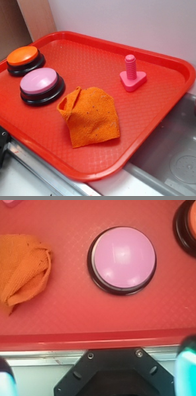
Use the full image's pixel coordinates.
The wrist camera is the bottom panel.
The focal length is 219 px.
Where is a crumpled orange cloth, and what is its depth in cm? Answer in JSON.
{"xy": [10, 271], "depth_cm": 25.2}
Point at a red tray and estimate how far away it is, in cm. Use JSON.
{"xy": [95, 334], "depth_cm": 27.9}
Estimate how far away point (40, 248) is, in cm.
26.2
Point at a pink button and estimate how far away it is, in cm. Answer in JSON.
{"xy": [122, 257], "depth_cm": 25.5}
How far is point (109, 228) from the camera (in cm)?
28.7
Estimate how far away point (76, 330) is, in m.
0.280
